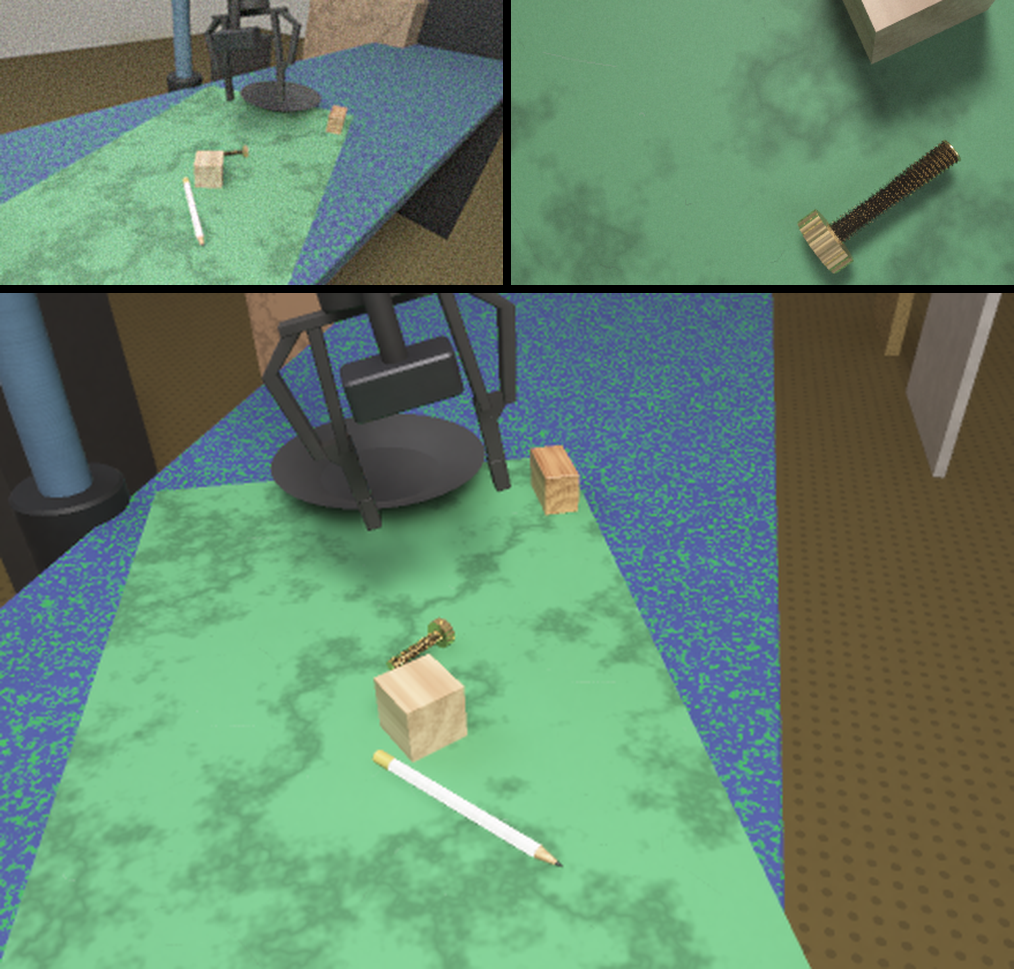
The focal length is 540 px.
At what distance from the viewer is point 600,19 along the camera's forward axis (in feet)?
0.623

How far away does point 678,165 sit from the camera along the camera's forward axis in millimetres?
181

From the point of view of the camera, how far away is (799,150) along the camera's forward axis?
0.175 m

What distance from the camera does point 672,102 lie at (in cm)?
18.3

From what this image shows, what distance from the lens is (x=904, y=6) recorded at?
5.35 inches

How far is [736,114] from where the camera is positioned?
17.9 cm

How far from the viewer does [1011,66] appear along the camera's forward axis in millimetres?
166

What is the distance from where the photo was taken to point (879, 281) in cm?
16.8

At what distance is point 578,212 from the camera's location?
0.611ft
